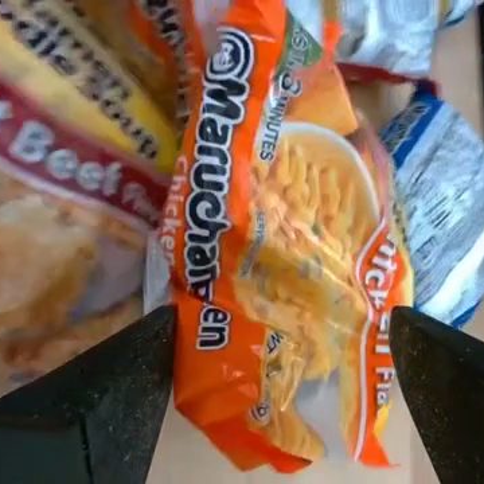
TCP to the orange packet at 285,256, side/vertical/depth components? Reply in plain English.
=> 0 millimeters right, 18 millimeters up and 2 millimeters back from the fingertips.
